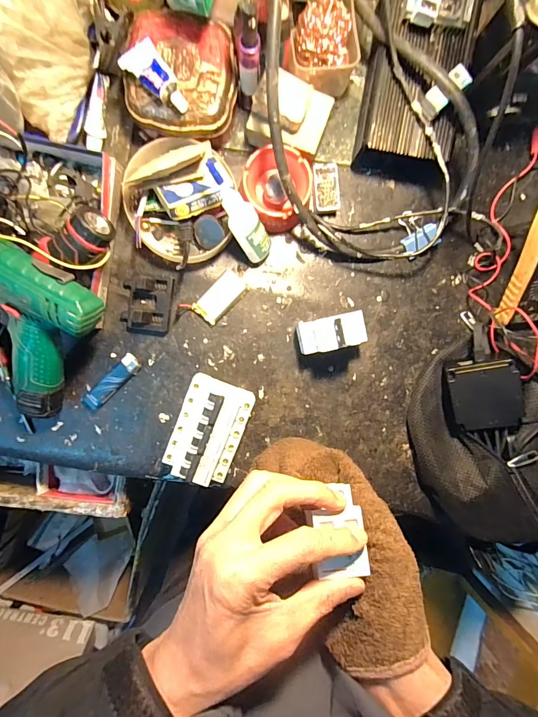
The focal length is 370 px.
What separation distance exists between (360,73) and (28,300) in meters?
0.462

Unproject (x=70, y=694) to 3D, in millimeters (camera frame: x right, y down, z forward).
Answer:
(-123, 208, 229)

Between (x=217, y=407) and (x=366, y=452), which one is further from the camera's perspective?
(x=366, y=452)

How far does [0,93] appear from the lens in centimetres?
34.0

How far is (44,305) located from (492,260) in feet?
1.706

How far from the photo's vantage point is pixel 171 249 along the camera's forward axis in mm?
453

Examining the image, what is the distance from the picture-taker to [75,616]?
0.967 m

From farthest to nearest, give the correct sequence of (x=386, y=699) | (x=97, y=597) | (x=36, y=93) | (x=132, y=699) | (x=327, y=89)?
(x=97, y=597)
(x=327, y=89)
(x=36, y=93)
(x=386, y=699)
(x=132, y=699)

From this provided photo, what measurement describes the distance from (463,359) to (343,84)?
36.6cm

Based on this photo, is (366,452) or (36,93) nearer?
(36,93)

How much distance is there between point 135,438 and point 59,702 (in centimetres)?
27.9

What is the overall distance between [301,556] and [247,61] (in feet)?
1.482

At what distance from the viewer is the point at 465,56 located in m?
0.399

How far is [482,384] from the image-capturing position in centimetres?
42.7

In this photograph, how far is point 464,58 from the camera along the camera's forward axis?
39.9 cm

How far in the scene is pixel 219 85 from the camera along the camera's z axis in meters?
0.393

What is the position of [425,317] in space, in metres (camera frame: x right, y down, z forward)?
(0.207, -0.053, 0.484)

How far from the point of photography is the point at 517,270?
429 millimetres

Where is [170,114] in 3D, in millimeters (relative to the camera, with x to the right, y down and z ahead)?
(-106, -262, 396)

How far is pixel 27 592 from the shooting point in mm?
1004

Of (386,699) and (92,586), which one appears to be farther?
(92,586)

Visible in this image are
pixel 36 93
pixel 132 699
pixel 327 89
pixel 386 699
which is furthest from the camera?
pixel 327 89
